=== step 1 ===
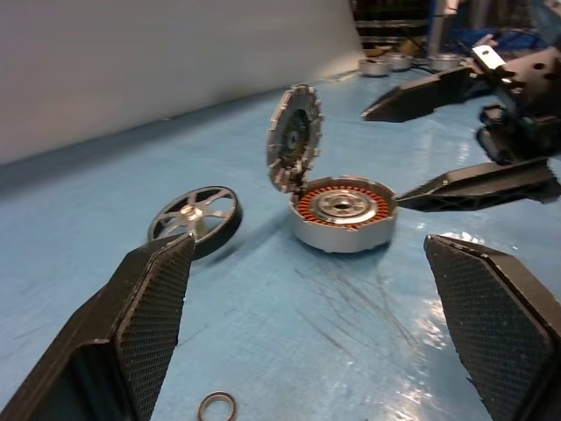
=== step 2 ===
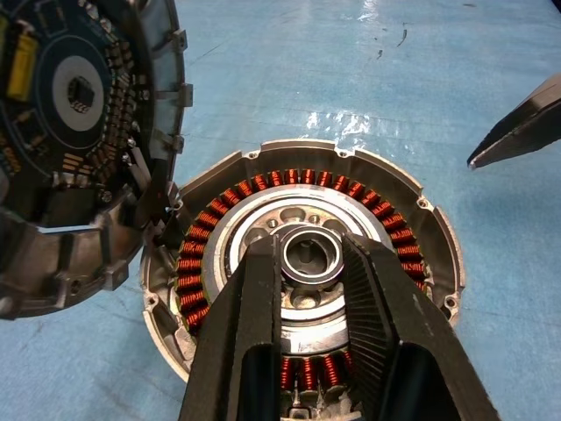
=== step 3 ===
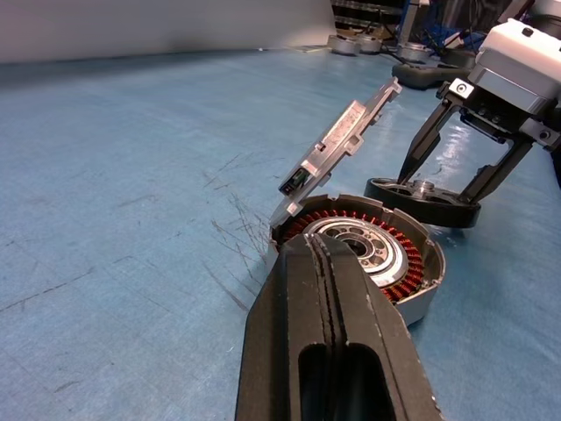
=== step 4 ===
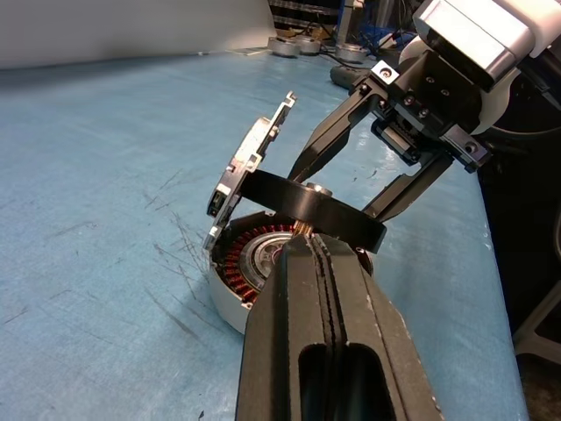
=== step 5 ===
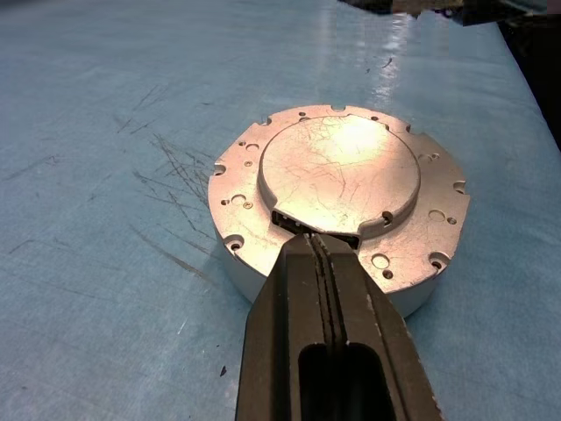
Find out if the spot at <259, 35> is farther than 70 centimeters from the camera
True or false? False.
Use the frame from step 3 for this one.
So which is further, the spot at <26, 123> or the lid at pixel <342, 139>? spot at <26, 123>
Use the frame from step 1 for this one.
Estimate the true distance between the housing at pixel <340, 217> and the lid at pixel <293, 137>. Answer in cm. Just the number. 8.0
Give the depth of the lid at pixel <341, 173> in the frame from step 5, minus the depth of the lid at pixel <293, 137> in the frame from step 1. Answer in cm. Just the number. -17.4
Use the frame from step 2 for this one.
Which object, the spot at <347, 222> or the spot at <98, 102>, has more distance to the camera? spot at <347, 222>
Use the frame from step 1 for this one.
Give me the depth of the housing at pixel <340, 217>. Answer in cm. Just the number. 29.1
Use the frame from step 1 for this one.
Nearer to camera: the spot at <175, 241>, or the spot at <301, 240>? spot at <175, 241>
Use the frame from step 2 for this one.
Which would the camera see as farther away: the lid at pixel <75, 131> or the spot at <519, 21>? spot at <519, 21>
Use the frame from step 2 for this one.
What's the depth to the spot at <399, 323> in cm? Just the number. 6.4
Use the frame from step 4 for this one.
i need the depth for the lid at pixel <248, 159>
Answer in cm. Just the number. 15.0
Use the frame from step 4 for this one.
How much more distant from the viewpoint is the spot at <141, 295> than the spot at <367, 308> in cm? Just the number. 13.0
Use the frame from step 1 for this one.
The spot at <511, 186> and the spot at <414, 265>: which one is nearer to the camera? spot at <511, 186>
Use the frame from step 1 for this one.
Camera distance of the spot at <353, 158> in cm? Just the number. 45.7
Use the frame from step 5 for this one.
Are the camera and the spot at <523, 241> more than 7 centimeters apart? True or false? True.
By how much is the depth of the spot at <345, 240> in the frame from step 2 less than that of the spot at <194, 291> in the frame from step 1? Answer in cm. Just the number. 15.6
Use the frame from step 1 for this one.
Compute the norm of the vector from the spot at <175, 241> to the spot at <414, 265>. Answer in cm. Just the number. 22.4
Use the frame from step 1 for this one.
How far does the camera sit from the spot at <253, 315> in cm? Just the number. 23.3
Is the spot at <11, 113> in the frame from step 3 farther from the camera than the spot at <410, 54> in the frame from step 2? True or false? True.
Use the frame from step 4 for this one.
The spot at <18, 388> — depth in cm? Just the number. 14.7
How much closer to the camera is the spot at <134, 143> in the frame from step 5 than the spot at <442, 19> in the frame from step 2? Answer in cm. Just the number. 5.8
